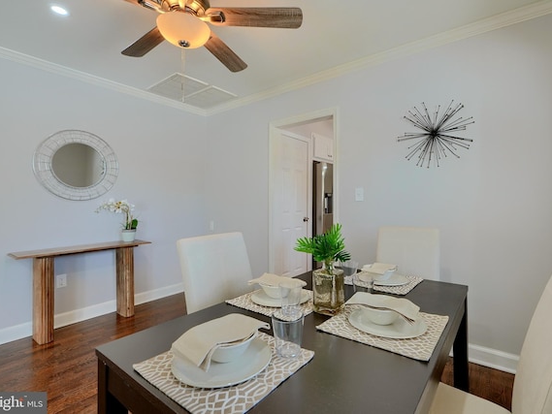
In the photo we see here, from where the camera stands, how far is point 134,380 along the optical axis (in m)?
0.74

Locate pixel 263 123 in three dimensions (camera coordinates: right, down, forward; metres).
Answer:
(-0.14, -0.99, 3.34)

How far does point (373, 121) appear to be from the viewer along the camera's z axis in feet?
8.11

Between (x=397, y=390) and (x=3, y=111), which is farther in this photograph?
(x=3, y=111)

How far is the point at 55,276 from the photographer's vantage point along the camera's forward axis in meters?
2.79

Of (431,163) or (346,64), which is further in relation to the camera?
(346,64)

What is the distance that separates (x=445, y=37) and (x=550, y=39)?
2.09ft

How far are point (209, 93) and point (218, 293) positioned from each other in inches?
101

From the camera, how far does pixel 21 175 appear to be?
2.60 metres

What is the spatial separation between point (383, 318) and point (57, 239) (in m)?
3.04

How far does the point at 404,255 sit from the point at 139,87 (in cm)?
322

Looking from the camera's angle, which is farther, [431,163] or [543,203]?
[431,163]

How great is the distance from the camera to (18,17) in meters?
2.03

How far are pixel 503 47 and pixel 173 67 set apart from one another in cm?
272

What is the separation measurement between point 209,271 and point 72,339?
189 centimetres

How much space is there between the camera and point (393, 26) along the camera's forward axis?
2.02 m

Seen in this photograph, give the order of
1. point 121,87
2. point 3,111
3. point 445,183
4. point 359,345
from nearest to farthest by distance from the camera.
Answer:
point 359,345
point 445,183
point 3,111
point 121,87

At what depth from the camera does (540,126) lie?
1.77 metres

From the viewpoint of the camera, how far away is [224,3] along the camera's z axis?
1.83m

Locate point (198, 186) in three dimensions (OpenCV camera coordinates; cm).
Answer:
(-107, -28, 395)

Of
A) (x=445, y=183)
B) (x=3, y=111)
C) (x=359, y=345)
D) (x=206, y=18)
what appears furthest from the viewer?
(x=3, y=111)

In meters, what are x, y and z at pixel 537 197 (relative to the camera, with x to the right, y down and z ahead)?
(1.75, -0.06, 1.78)

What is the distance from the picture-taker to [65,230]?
2.83 m
